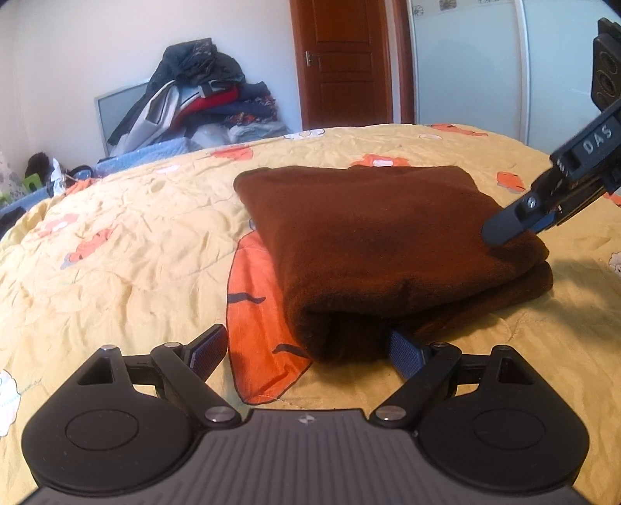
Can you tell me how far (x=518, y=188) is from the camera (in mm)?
314

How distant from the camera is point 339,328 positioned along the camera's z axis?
0.414 ft

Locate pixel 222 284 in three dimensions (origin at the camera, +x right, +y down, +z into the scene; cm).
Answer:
(-6.3, 1.8, 20.8)

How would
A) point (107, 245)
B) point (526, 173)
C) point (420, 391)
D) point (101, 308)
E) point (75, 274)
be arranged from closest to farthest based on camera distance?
point (420, 391), point (101, 308), point (75, 274), point (107, 245), point (526, 173)

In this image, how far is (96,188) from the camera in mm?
510

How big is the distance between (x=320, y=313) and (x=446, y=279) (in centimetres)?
6.4

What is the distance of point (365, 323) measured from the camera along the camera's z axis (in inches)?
4.99

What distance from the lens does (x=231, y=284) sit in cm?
20.6

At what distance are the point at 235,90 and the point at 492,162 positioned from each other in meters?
1.716

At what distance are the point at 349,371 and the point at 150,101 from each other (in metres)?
1.821

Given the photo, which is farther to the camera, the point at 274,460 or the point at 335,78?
the point at 335,78

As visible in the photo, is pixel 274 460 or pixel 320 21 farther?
pixel 320 21

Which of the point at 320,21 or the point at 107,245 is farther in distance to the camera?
the point at 320,21

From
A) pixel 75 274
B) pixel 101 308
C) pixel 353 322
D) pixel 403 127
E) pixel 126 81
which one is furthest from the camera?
pixel 126 81

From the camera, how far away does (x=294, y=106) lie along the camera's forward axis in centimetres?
206.0

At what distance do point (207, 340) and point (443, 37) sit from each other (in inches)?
56.07

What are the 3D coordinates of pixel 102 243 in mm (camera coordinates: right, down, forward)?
(-245, -18, 283)

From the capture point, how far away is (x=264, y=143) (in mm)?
618

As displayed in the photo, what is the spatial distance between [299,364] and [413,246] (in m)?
0.087

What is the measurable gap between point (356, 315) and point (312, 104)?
2302 mm

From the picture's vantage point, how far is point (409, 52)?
1144 millimetres

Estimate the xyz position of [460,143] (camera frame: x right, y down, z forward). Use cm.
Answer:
(32.1, -24.2, 51.7)

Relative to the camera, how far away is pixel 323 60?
1.891m
